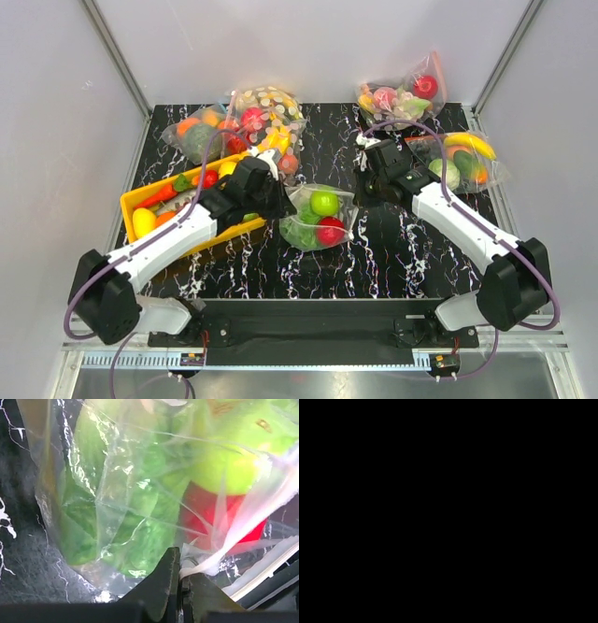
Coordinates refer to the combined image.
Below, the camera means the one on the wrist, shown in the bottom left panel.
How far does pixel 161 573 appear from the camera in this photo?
10.7cm

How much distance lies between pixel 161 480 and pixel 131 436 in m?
0.03

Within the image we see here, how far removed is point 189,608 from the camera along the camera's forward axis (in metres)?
0.08

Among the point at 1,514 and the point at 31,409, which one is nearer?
the point at 31,409

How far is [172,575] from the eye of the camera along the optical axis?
103 mm

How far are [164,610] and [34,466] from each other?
0.22 metres

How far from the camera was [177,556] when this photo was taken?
0.13m

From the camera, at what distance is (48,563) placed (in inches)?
10.83

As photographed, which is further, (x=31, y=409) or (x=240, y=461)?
(x=31, y=409)

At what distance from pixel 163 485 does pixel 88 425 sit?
6.4 centimetres

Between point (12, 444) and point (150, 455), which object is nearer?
point (150, 455)

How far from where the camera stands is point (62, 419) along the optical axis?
20.2cm

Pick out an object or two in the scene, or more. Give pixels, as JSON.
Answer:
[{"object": "apple", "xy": [245, 424]}]

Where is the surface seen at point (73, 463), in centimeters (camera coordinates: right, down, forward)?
(-4.8, -3.0, 19.7)

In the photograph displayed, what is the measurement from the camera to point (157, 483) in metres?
0.17

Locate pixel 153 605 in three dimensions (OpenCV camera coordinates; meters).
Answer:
(0.001, 0.025, 0.077)

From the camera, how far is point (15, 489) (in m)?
0.26

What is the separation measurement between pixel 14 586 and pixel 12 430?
0.427 ft
